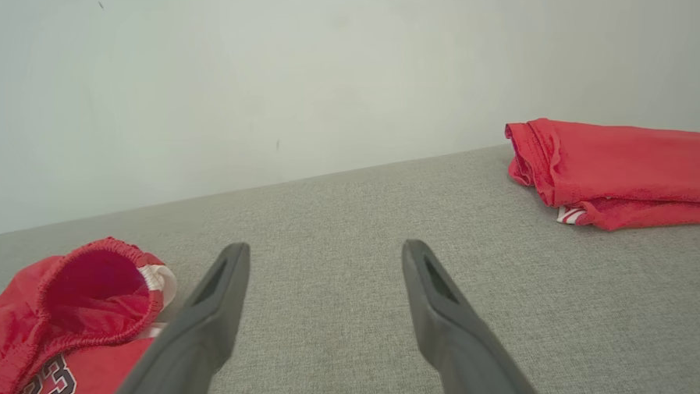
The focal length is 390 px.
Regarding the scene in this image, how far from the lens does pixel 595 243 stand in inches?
10.64

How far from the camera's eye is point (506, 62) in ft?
1.87

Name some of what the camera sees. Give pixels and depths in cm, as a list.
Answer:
- folded garment (658, 170): 30.0 cm

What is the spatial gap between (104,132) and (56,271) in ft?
1.53

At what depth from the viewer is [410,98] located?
0.59 meters

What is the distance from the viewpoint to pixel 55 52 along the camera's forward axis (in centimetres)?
56.5

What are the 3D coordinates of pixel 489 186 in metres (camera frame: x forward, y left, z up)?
(0.365, -0.132, 0.009)

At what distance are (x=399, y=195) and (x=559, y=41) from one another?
1.207 feet

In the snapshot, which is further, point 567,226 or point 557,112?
point 557,112

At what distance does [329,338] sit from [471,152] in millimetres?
312

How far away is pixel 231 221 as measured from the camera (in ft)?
1.29

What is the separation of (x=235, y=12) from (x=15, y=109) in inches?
15.55

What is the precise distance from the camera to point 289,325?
245 mm

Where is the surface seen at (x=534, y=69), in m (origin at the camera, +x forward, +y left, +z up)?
(0.572, -0.264, 0.181)

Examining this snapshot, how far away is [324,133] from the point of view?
2.014 ft

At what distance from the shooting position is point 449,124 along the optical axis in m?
0.61

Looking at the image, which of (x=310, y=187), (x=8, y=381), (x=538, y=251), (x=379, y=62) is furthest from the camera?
(x=379, y=62)

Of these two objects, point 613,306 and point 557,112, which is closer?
point 613,306
